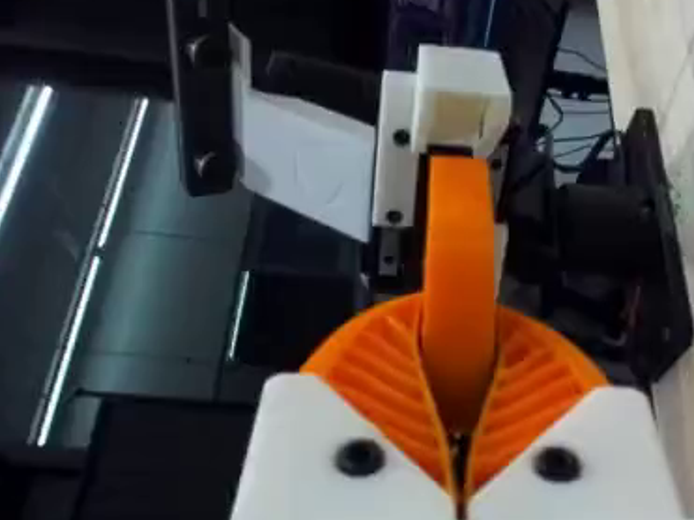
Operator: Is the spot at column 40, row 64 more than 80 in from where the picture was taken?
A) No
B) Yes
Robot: B)
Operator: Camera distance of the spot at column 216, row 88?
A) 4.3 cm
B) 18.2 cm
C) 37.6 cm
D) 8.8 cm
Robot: C)
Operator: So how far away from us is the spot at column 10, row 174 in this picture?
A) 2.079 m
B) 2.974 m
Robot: B)
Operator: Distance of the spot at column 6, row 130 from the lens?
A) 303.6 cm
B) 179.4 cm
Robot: A)
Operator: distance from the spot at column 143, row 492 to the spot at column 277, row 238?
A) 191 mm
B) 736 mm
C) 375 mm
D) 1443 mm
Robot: D)
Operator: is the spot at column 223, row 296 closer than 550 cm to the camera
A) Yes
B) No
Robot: A)
